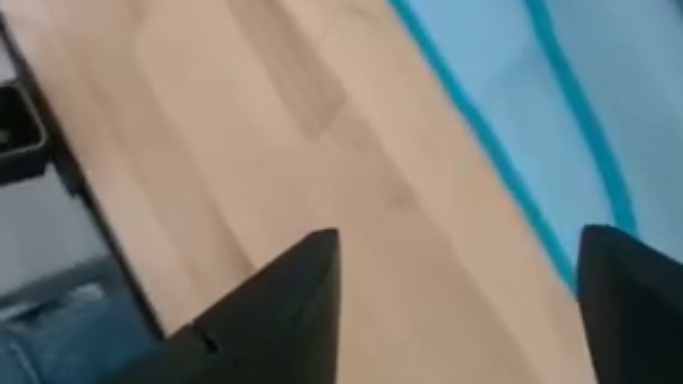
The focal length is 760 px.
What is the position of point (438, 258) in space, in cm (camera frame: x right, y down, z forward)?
(3.0, 2.0, 23.1)

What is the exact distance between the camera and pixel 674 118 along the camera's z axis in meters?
0.17

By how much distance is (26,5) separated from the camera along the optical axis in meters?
0.41

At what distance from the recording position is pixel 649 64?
0.17 metres

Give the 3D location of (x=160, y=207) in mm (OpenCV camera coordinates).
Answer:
(-82, 6, 350)

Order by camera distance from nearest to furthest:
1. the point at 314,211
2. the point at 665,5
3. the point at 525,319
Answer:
the point at 665,5 → the point at 525,319 → the point at 314,211

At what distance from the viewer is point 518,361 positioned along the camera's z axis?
0.22 metres

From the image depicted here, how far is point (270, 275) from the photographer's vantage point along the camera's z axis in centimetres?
8.9

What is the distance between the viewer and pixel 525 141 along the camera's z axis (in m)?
0.20

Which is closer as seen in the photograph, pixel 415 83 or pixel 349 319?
pixel 415 83

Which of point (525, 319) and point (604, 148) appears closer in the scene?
point (604, 148)

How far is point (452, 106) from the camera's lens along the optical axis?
211 mm

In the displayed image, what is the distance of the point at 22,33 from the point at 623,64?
35.0 centimetres

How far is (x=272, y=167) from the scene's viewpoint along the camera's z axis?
28.0cm

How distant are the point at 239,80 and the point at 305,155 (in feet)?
0.14

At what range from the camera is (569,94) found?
0.18 m

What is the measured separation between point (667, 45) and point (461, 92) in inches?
2.37

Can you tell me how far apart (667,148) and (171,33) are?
209 millimetres

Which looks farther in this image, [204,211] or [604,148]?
[204,211]

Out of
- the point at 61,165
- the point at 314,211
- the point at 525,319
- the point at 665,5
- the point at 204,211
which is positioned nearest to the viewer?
the point at 665,5

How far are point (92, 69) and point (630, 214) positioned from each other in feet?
0.91

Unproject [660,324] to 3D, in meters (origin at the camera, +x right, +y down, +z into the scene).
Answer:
(0.034, 0.014, 0.079)

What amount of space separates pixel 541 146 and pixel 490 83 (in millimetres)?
22
